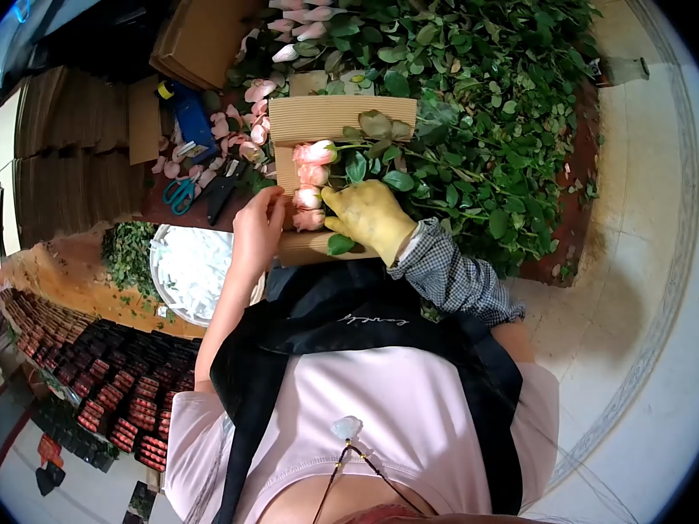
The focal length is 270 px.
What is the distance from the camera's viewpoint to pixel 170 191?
1.637ft

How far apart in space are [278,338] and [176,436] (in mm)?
163

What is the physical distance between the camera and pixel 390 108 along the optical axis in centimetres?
33.5

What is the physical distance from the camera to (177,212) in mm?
518

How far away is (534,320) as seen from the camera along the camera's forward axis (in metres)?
0.927

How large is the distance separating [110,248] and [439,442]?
6.458 ft

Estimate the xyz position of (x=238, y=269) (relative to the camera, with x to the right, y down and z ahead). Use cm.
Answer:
(-15.1, 1.1, 34.6)

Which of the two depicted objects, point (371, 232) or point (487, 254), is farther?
point (487, 254)

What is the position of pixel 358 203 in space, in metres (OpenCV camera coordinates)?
(0.012, -0.077, 0.351)

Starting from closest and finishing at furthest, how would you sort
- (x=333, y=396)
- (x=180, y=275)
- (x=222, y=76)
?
(x=333, y=396) → (x=222, y=76) → (x=180, y=275)

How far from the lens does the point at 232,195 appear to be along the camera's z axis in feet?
1.717

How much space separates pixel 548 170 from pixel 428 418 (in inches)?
27.46

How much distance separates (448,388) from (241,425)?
0.175m

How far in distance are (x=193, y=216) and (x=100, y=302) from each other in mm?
1783

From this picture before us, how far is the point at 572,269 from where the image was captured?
30.10 inches

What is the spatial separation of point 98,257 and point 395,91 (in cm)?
208.0

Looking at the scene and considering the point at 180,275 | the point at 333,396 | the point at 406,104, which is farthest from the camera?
the point at 180,275

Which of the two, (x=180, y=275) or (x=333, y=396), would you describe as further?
(x=180, y=275)

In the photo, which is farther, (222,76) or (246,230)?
(222,76)

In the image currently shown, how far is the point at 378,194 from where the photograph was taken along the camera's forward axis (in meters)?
0.356

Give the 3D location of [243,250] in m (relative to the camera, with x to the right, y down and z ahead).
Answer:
(-0.144, -0.015, 0.345)

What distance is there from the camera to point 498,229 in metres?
0.482

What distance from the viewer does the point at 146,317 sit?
1.473 m
